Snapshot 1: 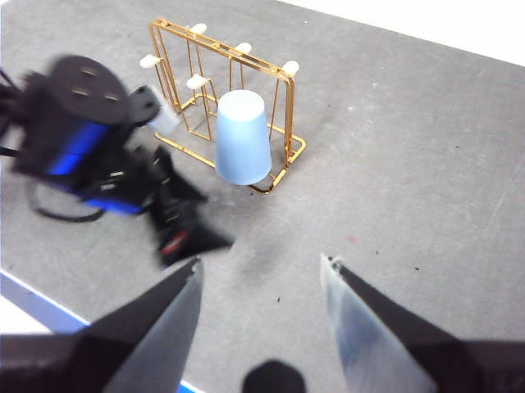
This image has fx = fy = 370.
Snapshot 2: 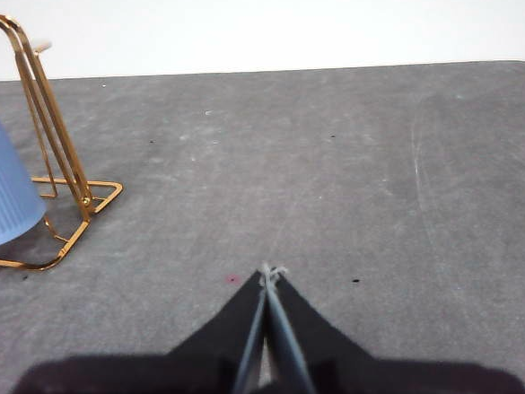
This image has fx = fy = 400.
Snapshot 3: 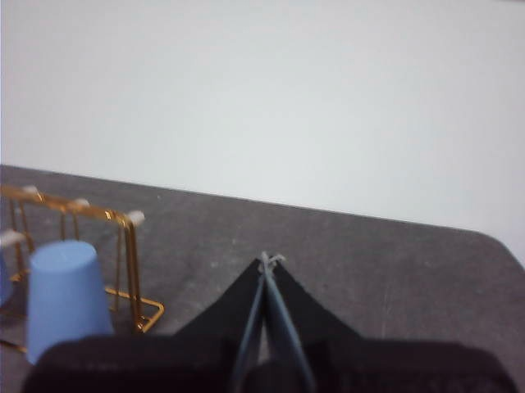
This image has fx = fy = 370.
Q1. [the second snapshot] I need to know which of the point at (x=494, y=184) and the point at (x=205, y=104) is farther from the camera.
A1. point at (x=205, y=104)

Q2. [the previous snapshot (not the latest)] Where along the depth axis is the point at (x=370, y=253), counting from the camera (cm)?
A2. 31.0

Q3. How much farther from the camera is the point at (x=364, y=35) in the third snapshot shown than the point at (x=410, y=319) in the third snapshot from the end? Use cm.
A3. 60.6

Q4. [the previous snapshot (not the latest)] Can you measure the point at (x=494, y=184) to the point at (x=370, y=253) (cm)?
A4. 16.2

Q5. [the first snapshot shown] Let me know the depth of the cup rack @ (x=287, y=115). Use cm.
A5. 47.2

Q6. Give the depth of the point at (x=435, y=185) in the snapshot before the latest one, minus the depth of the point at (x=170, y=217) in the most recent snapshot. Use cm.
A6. -35.5

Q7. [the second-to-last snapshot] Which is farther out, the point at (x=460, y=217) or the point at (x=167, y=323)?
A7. point at (x=460, y=217)

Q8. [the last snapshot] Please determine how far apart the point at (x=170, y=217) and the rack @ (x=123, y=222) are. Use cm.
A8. 35.4

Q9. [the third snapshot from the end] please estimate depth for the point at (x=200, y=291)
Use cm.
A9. 11.9

